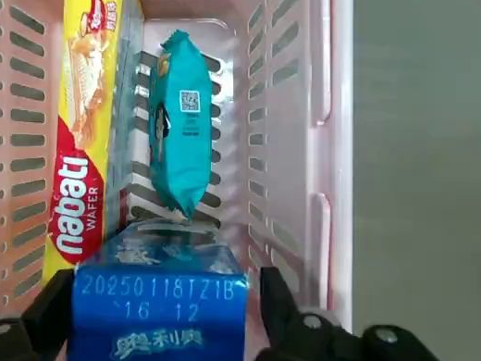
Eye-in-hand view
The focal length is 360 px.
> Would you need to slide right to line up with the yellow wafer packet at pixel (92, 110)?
no
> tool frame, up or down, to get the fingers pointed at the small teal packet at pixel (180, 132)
Move up.
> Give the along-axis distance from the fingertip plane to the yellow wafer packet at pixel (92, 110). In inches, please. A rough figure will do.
Roughly 2 inches.
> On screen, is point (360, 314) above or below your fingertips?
In the photo, point (360, 314) is below the fingertips.
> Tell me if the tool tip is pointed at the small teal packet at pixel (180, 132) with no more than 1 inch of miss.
no
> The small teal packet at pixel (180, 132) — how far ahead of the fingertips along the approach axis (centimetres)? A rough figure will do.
9 centimetres ahead.
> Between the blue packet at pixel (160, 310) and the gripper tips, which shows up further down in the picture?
In the picture, the blue packet at pixel (160, 310) appears further down.
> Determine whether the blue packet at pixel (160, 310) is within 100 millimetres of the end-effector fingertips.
yes
